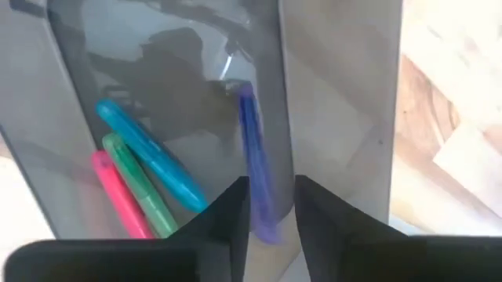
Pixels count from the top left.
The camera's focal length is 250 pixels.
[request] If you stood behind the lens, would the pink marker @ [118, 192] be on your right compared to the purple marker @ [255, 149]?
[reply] no
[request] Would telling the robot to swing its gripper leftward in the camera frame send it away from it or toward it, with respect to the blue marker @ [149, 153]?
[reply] toward it
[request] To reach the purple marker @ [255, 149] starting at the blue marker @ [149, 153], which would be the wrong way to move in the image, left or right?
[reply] left
